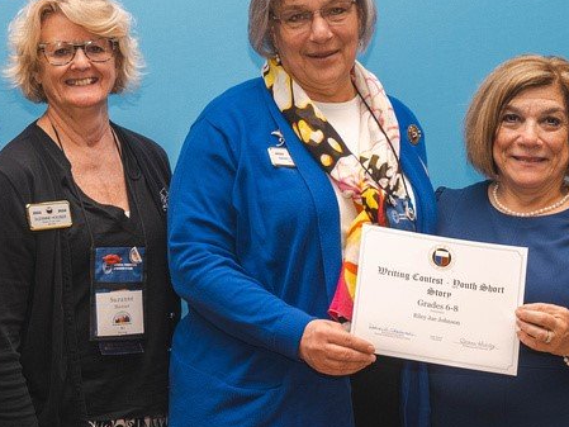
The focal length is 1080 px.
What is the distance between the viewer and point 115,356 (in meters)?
2.23

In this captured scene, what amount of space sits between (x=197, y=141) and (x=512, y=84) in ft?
2.09

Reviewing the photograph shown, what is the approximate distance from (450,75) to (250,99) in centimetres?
107

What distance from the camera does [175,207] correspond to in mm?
2177

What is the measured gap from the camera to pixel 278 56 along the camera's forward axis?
231 centimetres

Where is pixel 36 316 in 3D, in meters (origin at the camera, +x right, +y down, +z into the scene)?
(-0.51, 0.21, 2.17)

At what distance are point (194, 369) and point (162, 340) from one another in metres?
0.16

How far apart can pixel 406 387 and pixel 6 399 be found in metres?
0.81

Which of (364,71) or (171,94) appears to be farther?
(171,94)

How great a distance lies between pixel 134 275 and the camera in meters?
2.23

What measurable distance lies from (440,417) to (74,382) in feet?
2.45

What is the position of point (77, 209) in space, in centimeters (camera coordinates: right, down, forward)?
(-43, -1, 220)

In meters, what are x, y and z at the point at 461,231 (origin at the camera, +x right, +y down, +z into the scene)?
(0.36, 0.04, 2.20)

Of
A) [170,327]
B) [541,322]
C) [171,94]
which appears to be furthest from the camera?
[171,94]

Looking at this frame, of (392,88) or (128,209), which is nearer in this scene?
(128,209)

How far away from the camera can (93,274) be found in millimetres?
2197

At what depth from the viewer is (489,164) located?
2217 millimetres

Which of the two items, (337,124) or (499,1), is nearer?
(337,124)

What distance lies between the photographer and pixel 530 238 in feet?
7.03

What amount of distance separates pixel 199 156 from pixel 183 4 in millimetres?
1031

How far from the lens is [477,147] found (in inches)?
87.1

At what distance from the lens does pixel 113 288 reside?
7.24ft

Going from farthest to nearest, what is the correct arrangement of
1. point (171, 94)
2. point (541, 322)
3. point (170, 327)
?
point (171, 94) → point (170, 327) → point (541, 322)
